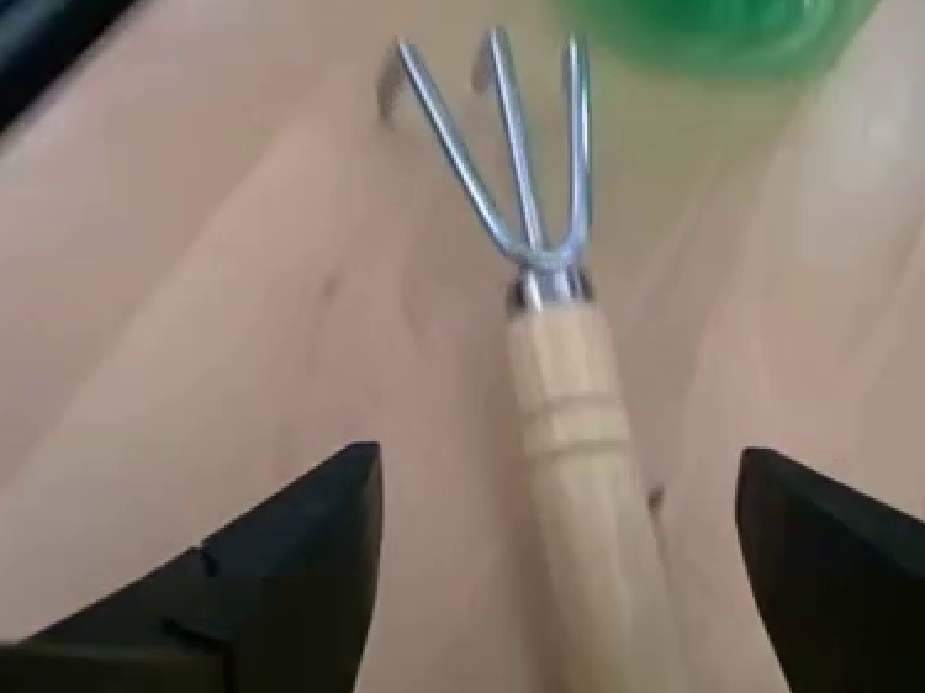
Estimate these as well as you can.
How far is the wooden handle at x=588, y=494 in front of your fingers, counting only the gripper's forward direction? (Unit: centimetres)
0.9 cm.

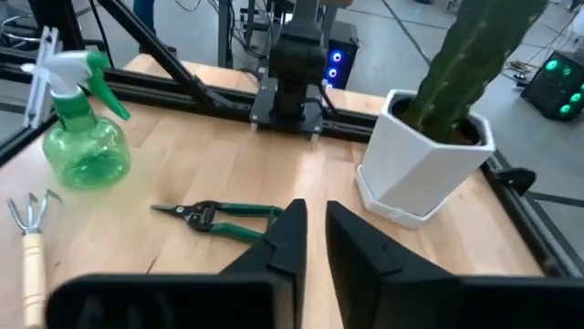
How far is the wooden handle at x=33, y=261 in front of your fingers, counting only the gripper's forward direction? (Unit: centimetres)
13.6 cm.

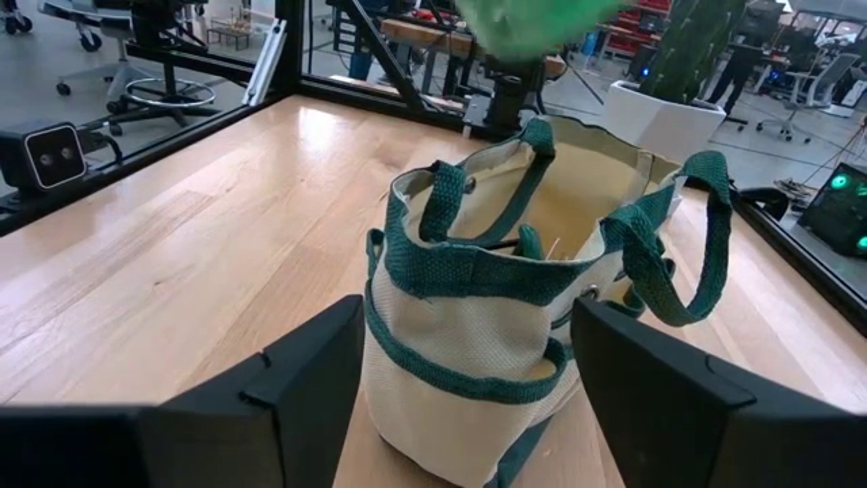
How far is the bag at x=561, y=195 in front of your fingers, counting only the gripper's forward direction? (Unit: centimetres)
20.0 cm.

